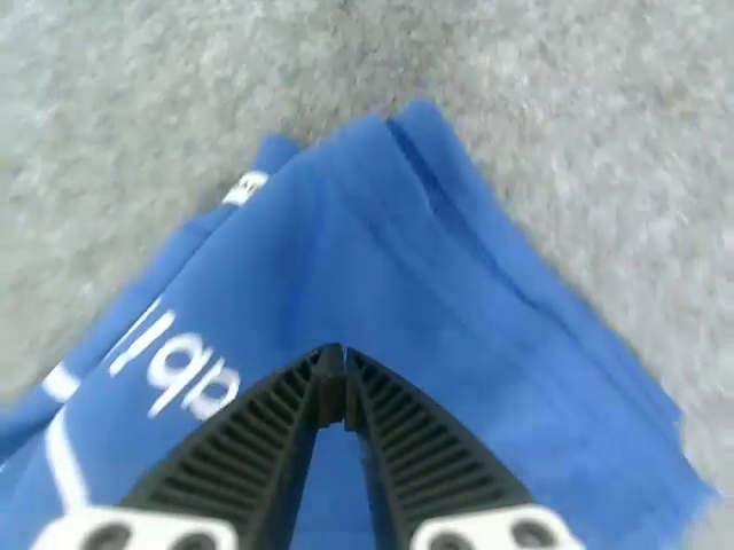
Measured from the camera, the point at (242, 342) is 15.3 centimeters away.
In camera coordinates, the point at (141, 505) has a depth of 8.0 centimeters.
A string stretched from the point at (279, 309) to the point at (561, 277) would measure 9.6 centimeters.
